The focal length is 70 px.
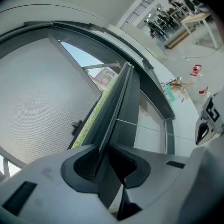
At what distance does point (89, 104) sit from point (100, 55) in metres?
0.38

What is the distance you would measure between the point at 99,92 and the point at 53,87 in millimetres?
388

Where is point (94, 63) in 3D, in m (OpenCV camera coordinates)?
(-0.125, -0.369, 0.424)

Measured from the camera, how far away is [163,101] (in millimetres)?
529

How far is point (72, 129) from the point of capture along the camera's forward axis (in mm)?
384

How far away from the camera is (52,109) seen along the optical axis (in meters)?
0.30

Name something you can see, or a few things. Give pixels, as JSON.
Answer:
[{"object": "rail", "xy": [114, 105]}]

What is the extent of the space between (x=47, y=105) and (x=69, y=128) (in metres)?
0.20

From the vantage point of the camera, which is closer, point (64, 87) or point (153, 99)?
point (64, 87)

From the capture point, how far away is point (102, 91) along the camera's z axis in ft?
2.01

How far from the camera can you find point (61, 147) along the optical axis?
307 millimetres

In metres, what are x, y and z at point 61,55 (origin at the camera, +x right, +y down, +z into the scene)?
(-0.394, -0.466, 0.337)

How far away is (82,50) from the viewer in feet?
1.17

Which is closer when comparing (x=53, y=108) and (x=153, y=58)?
(x=53, y=108)

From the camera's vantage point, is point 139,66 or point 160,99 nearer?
point 139,66

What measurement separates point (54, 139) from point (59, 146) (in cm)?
5.3

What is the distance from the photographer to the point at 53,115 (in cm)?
30.0

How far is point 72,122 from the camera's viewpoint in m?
0.39
